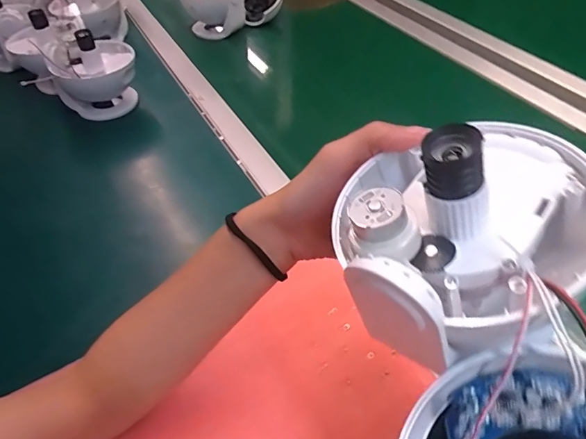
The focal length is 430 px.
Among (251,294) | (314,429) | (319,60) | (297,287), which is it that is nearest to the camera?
(251,294)

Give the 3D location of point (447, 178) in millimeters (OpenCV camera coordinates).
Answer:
(63, -17, 177)

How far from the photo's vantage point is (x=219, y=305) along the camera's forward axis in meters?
0.293

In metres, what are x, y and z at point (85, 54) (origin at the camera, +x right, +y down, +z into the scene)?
(-0.300, -0.239, 0.628)

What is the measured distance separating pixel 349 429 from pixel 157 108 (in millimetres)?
558

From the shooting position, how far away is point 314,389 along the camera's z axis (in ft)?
1.176

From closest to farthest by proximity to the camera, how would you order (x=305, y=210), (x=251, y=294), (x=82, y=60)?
1. (x=305, y=210)
2. (x=251, y=294)
3. (x=82, y=60)

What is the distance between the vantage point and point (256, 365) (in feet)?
1.211

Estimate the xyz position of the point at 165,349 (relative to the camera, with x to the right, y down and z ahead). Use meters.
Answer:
(-0.085, 0.087, 0.290)

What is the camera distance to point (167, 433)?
332 millimetres

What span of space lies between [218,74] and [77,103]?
33.8cm

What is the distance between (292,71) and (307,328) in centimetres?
118.7

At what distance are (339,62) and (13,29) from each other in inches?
37.87

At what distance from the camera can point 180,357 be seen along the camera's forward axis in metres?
0.294

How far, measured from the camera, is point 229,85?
92.9cm

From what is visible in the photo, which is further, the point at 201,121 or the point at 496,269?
the point at 201,121

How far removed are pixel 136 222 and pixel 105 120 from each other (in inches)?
9.73

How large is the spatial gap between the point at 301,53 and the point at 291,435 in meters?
1.224

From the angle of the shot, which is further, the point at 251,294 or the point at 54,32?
the point at 54,32

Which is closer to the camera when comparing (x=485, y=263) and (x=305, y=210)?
(x=485, y=263)

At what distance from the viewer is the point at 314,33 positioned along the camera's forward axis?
4.200 ft

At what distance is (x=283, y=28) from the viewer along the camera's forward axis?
1.213 meters

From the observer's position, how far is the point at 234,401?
35.1 cm
